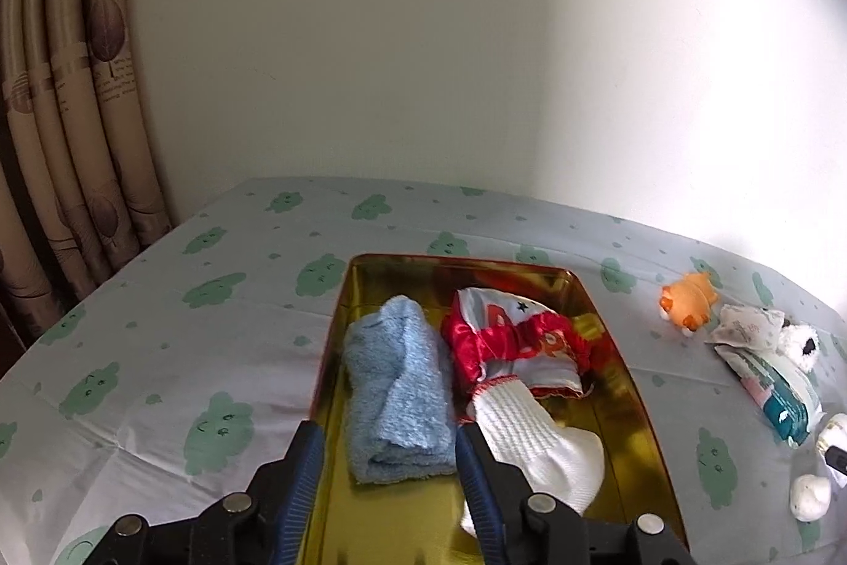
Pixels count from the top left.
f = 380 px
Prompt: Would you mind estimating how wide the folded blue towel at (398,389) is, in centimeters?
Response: 5.7 centimeters.

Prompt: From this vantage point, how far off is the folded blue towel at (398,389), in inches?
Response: 7.7 inches.

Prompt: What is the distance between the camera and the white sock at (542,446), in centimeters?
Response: 16.9 centimeters.

